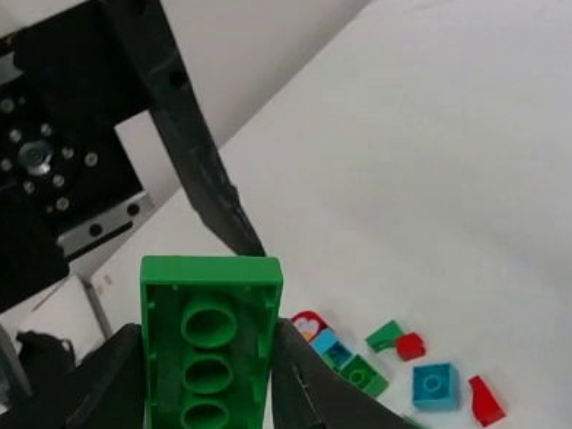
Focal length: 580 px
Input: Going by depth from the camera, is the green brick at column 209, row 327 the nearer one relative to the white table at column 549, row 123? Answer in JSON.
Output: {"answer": true}
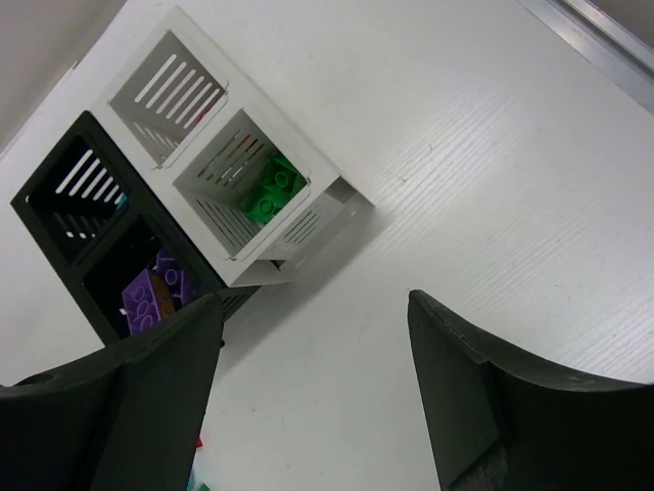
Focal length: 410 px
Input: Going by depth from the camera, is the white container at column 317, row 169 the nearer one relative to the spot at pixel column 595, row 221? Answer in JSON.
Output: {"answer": true}
